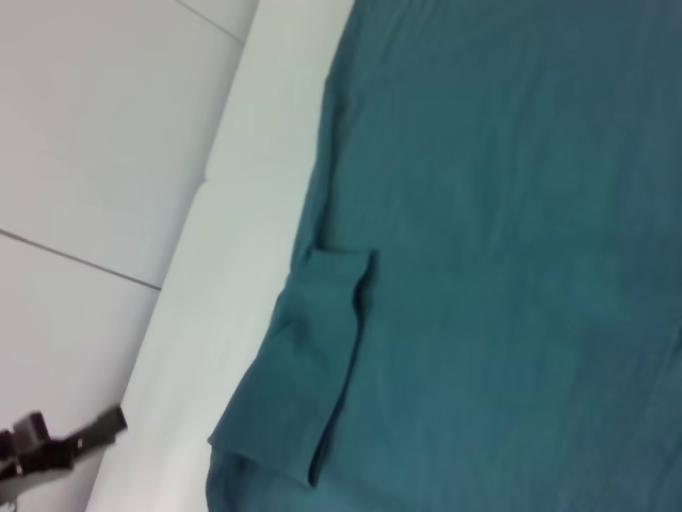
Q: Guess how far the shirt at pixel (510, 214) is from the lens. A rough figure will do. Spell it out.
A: forty-two centimetres
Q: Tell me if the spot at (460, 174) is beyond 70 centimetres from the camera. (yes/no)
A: no
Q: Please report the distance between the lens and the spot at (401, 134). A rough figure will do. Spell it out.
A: fifty-five centimetres
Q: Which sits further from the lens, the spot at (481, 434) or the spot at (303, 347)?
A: the spot at (303, 347)
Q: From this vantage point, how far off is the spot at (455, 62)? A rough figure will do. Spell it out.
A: fifty-three centimetres
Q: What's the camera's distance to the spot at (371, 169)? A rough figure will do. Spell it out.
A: fifty-seven centimetres
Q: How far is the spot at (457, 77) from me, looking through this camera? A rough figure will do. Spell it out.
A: fifty-two centimetres
